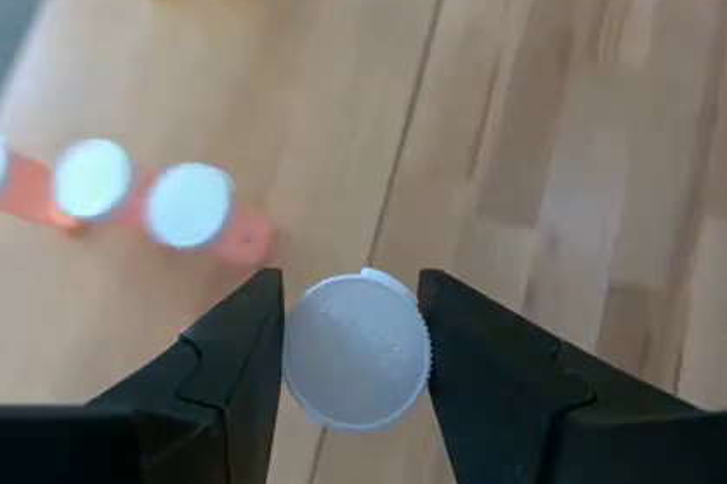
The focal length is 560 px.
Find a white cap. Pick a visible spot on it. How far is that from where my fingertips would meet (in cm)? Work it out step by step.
Where the fingertips would meet: pixel (361, 297), depth ≈ 11.0 cm
White cap: pixel (358, 351), depth ≈ 9.4 cm
Forward = object depth - fingertip depth = 9.4 - 11.0 = -1.6 cm
Right of the fingertips ≈ -0.2 cm
Down from the fingertips ≈ 0.7 cm
Distance = sqrt(forward^2 + right^2 + down^2) = sqrt((-1.6)^2 + (-0.2)^2 + 0.7^2) = 1.8 cm
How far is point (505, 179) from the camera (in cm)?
35.6
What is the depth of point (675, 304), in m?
0.316
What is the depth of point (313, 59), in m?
0.244
